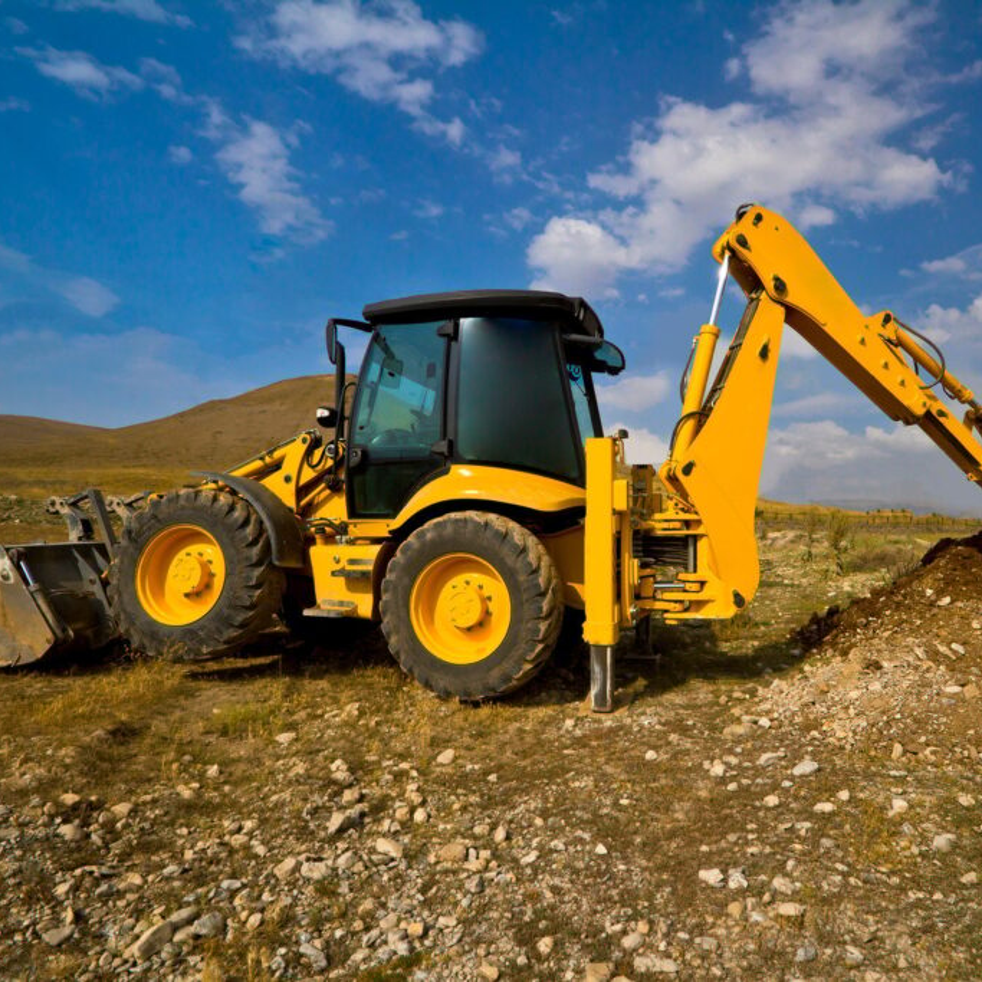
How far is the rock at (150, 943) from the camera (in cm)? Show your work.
Opposite edges: (131, 959), (172, 921)
Actual span: about 18.7 cm
Span in the image = sqrt((172 - 131)^2 + (959 - 921)^2) = 56 px
Focal length: about 750 px
Distance = focal length * actual span / span in the image = 750 * 18.7 / 56 = 250.4 cm
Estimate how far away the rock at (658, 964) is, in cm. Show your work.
Opposite edges: (633, 963), (678, 965)
Actual span: about 14.7 cm
Span in the image = sqrt((678 - 633)^2 + (965 - 963)^2) = 45 px
Distance = focal length * actual span / span in the image = 750 * 14.7 / 45 = 245.0 cm
